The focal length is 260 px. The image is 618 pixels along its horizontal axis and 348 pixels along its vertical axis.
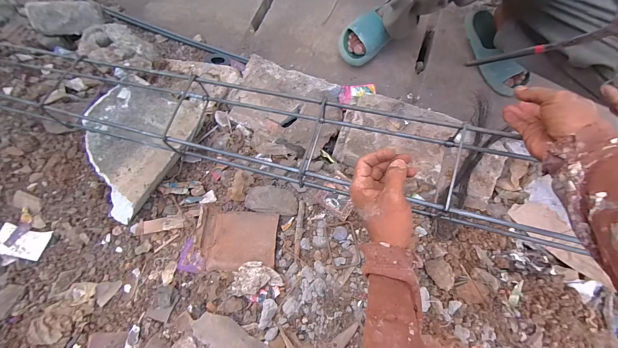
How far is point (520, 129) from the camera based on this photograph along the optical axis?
0.36m

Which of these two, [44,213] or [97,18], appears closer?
[44,213]

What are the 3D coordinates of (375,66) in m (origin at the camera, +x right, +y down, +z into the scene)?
(0.226, -0.366, 0.889)

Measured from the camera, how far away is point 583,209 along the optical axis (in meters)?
0.26

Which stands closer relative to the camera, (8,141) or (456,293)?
(456,293)

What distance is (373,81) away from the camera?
86.4 cm

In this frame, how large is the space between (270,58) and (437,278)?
32.85 inches

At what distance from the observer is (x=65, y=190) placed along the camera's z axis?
597 mm

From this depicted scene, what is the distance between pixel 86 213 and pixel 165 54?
1.998 feet

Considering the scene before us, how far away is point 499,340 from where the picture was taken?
1.542 feet

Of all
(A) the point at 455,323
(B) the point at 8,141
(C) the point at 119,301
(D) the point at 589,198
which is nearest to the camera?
(D) the point at 589,198

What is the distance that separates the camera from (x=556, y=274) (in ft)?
1.67

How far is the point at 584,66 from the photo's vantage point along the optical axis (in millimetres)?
548

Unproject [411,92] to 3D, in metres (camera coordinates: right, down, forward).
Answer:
(0.333, -0.265, 0.844)

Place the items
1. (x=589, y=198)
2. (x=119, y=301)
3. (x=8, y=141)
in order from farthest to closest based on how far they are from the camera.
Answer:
(x=8, y=141)
(x=119, y=301)
(x=589, y=198)

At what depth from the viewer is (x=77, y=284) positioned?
1.757 ft

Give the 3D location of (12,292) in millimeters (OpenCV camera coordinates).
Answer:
(-599, 240, 526)

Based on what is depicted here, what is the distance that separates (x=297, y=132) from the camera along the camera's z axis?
2.109 feet

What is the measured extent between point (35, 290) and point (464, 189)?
3.056 ft

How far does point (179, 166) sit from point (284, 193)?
0.29 m

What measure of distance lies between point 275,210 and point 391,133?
0.29 m

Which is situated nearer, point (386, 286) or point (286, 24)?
point (386, 286)

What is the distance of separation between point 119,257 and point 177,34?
2.635ft
